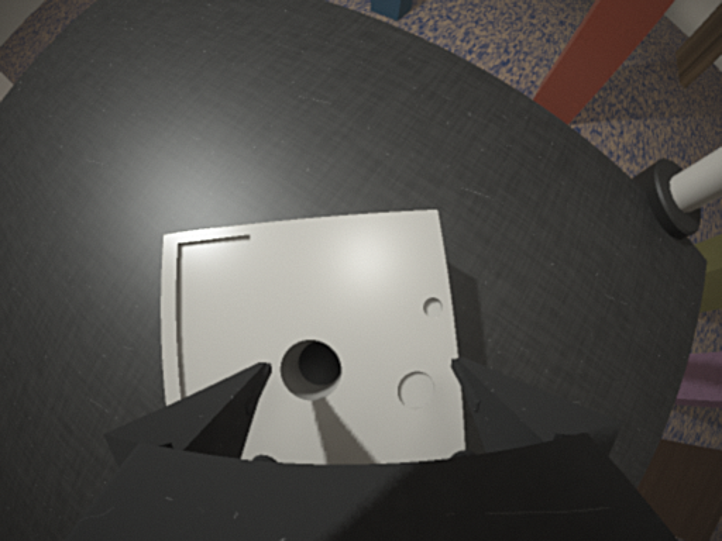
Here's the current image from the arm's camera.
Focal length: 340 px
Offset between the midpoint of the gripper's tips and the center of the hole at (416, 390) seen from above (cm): 3 cm
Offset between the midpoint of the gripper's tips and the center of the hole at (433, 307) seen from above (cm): 5 cm
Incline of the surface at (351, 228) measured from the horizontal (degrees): 0 degrees
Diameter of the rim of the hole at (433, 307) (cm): 1 cm
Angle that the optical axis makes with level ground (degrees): 77 degrees
